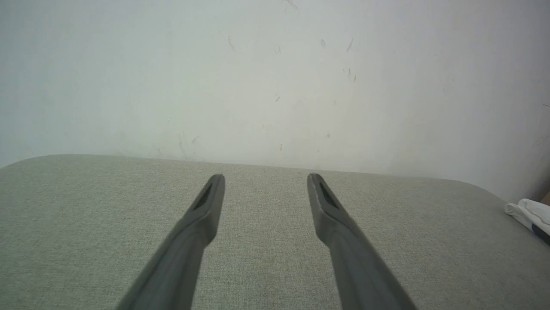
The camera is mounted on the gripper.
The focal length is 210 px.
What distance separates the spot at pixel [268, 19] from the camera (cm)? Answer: The depth is 44.3 cm.
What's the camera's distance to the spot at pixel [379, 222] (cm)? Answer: Roughly 31.1 cm.
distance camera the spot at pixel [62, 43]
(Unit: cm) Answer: Depth: 42.4 cm.
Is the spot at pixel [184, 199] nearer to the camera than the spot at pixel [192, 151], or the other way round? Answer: It looks like the spot at pixel [184, 199] is nearer.
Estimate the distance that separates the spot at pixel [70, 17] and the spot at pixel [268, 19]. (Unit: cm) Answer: It comes to 40.4 cm.
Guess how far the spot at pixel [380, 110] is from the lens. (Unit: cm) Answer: Maybe 55.7 cm.
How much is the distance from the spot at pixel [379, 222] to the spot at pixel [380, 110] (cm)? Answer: Just about 34.7 cm.
